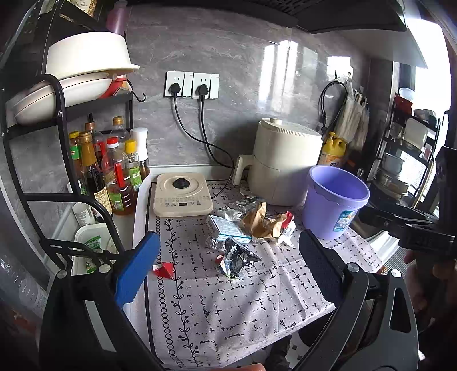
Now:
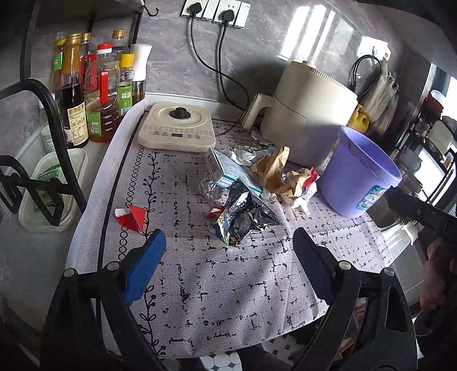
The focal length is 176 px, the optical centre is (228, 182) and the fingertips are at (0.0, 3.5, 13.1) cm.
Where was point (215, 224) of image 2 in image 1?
[219, 267]
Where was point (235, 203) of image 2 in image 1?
[230, 252]
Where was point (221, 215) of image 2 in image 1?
[222, 260]
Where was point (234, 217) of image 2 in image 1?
[231, 260]
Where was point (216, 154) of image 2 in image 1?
[214, 219]
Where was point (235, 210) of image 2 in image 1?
[230, 256]
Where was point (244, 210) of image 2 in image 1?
[236, 255]
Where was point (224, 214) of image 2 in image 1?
[224, 259]
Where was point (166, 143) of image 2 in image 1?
[175, 212]
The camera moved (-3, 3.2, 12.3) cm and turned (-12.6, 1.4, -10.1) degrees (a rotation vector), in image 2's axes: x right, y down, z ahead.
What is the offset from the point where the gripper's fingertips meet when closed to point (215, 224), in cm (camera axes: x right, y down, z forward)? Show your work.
In image 1: (219, 267)
Lens distortion: too large to triangulate
Depth: about 20.7 cm
Right of the camera = (x - centre x) * depth / focal length = (215 - 228) * 20.7 / 176 = -1.5 cm
Down from the camera = (y - centre y) * depth / focal length = (224 - 182) * 20.7 / 176 = 4.9 cm
From the fingertips = (right, down, depth) - fingertips = (-1.5, 4.9, 20.7) - (0.0, 3.5, 13.1) = (-1.5, 1.4, 7.6) cm
Would closing now pinch that exact spot? no
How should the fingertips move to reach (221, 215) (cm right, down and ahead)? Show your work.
In image 1: (222, 260)
Lens distortion: too large to triangulate
Depth: about 20.4 cm
Right of the camera = (x - centre x) * depth / focal length = (221 - 228) * 20.4 / 176 = -0.8 cm
Down from the camera = (y - centre y) * depth / focal length = (215 - 182) * 20.4 / 176 = 3.8 cm
From the fingertips = (right, down, depth) - fingertips = (-0.8, 3.8, 20.4) - (0.0, 3.5, 13.1) = (-0.8, 0.3, 7.3) cm
Would closing now pinch that exact spot? no
